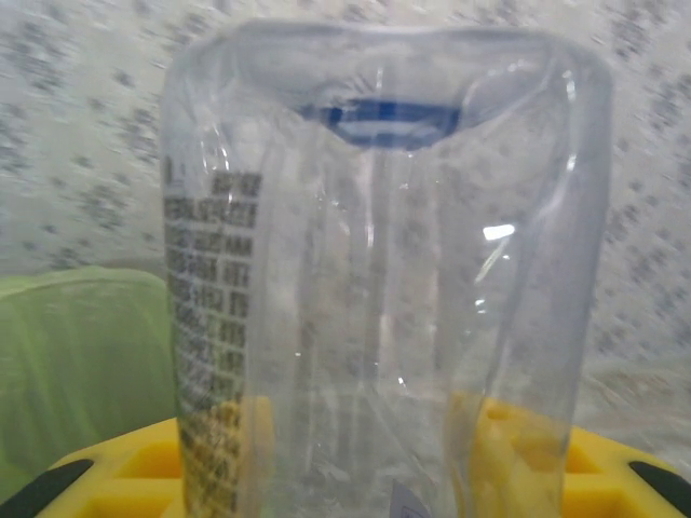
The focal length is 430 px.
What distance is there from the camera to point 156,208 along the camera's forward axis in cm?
39.8

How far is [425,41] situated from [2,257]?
447 millimetres

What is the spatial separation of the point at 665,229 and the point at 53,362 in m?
0.62

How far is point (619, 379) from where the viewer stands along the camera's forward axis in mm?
566

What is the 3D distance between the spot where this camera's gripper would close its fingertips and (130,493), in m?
0.05

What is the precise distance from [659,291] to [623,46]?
12.79 inches

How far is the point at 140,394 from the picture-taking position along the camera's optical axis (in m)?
0.39

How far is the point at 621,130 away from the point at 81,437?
1.909 ft

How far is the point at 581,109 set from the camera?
1.249ft

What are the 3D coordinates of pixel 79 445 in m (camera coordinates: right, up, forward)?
(-0.259, -0.177, 0.399)

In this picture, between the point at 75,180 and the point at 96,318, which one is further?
the point at 75,180

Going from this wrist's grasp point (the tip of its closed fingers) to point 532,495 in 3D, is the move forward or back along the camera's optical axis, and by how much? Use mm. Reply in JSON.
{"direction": "back", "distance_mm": 35}

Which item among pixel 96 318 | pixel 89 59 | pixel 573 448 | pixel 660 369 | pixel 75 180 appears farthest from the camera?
pixel 660 369

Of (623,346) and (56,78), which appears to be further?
(623,346)

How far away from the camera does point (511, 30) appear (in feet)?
1.09

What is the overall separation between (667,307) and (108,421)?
66.5cm

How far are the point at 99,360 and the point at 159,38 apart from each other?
10.72 inches

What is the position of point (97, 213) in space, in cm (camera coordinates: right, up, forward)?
(-23.8, 4.4, 39.5)

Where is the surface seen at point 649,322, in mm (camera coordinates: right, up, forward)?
(397, -83, 558)

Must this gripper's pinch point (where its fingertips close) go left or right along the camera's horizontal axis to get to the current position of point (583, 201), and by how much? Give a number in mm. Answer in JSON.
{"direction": "right", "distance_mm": 240}

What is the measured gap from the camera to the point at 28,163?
0.36 m

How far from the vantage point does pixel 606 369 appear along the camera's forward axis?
1.902 ft

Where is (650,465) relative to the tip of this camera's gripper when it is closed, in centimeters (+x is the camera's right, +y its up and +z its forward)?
(4.2, 0.5, -3.3)

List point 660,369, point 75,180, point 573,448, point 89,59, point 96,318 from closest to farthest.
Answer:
point 573,448 → point 89,59 → point 96,318 → point 75,180 → point 660,369

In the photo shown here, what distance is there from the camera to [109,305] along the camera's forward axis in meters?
0.34

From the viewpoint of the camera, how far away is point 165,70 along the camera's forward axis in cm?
32.6

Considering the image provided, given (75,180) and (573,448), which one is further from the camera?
(75,180)
